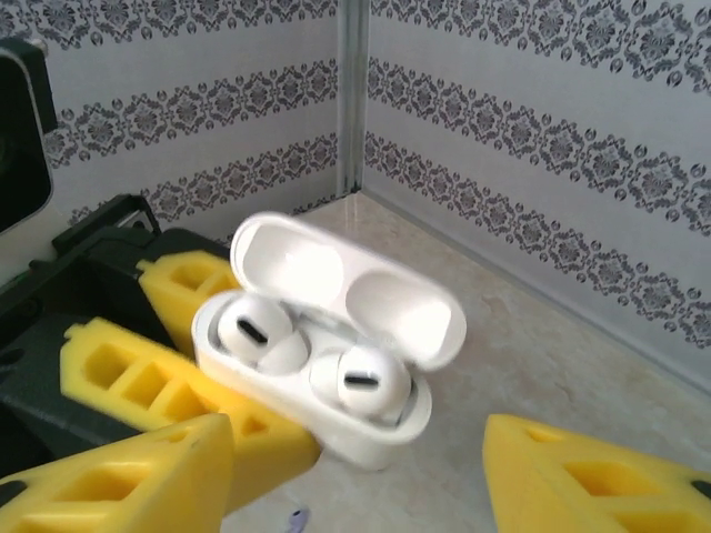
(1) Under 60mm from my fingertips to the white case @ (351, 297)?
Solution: yep
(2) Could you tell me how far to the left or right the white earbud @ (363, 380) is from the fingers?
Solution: right 1mm
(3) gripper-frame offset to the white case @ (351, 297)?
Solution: left 2mm / up 21mm / forward 24mm
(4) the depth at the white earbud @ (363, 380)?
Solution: 92mm
